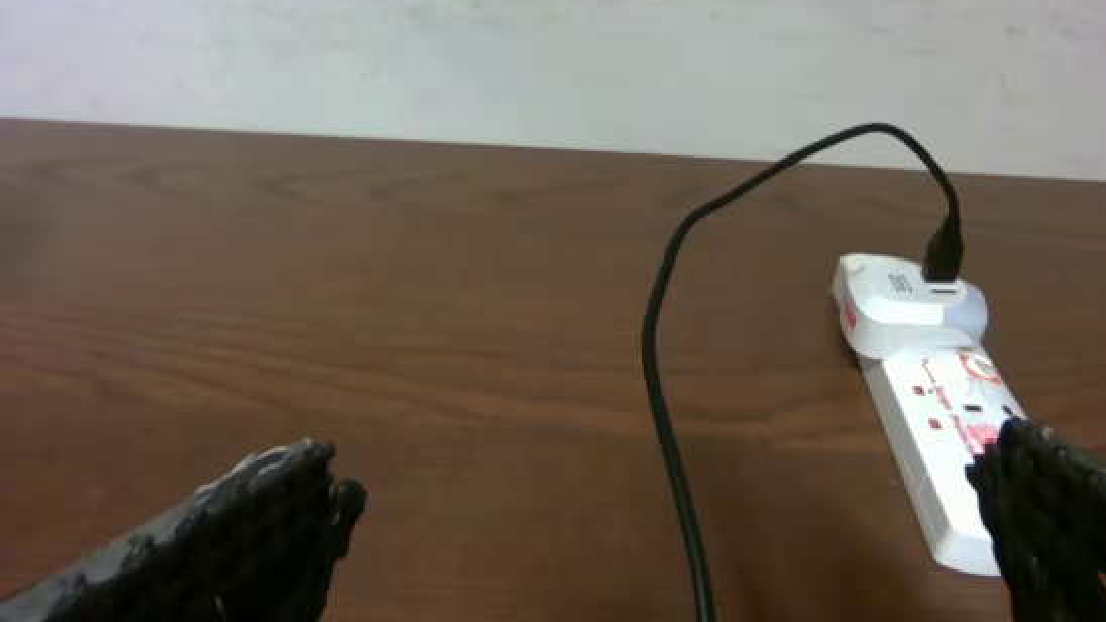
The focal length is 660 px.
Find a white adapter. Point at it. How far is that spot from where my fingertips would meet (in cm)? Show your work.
Where the fingertips would meet: pixel (638, 496), depth ≈ 9.5 cm
White adapter: pixel (913, 322), depth ≈ 34.9 cm
Ahead = object depth - fingertip depth = 34.9 - 9.5 = 25.4 cm
Right of the fingertips ≈ 14.6 cm
Down from the fingertips ≈ 0.1 cm
Straight-line distance = √(ahead² + right² + down²) = √(25.4² + 14.6² + 0.1²) = 29.3 cm
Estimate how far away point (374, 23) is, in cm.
56.3
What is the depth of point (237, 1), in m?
0.559
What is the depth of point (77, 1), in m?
0.567
